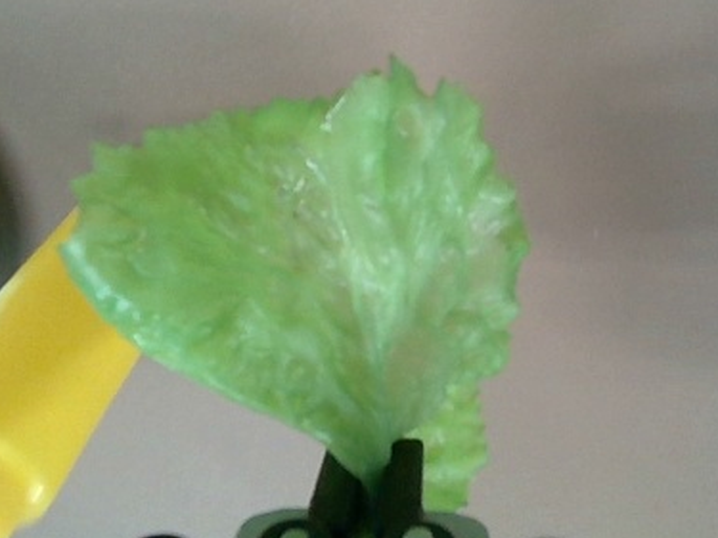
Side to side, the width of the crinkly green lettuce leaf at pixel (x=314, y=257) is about 8.8 centimetres.
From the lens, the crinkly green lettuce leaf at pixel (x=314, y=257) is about 14.3 centimetres away.
